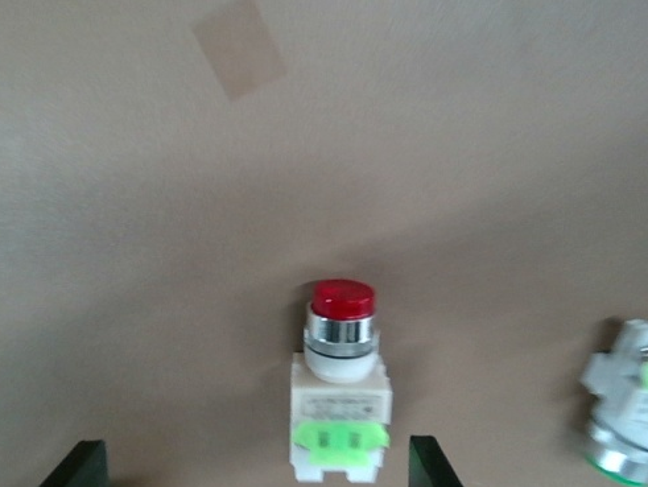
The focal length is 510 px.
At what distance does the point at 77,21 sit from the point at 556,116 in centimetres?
17.4

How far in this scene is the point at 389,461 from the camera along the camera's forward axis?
22.7 cm

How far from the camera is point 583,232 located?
0.204 metres

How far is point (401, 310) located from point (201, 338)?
83mm

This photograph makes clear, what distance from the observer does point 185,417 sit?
0.216 meters

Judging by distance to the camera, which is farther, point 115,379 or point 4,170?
point 115,379

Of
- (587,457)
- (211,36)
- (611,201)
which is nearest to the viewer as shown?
(211,36)

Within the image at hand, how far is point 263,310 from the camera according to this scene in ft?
0.675

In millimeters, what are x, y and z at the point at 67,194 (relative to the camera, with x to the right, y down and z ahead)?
(-98, -19, 190)

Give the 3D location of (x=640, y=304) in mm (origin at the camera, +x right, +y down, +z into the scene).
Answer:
(127, 25, 212)

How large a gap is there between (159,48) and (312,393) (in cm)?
13.6

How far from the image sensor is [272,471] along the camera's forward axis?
22.5 centimetres

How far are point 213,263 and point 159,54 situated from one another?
0.259 ft

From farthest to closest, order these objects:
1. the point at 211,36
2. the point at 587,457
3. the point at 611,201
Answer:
1. the point at 587,457
2. the point at 611,201
3. the point at 211,36

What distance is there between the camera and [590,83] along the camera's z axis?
0.190 meters

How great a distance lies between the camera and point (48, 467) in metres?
0.220

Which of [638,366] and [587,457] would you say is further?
[587,457]

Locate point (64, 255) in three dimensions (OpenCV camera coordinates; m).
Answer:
(-0.103, 0.005, 0.195)

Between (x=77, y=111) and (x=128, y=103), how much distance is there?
1.9 centimetres

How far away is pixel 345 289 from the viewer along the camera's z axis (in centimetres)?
19.2

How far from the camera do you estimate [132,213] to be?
0.193 m

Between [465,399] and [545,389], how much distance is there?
0.112 ft
